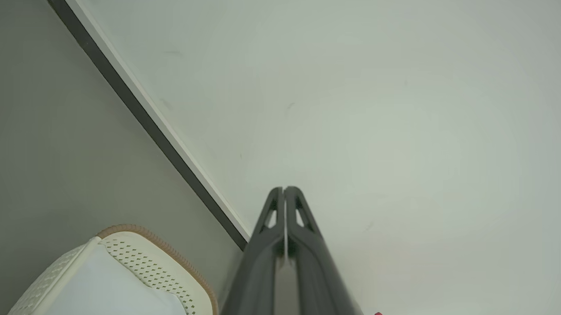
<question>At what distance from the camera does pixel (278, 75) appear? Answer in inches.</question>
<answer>21.8 in</answer>
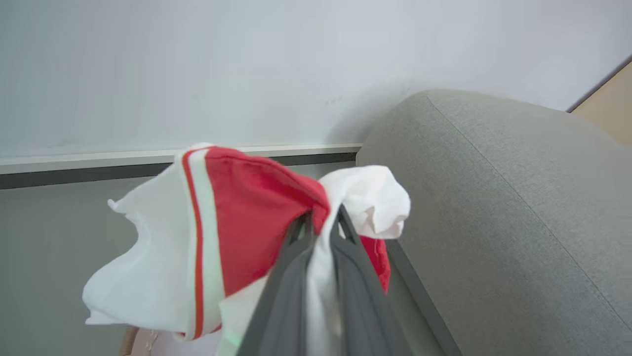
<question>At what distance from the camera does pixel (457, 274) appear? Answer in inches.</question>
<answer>15.5 in</answer>
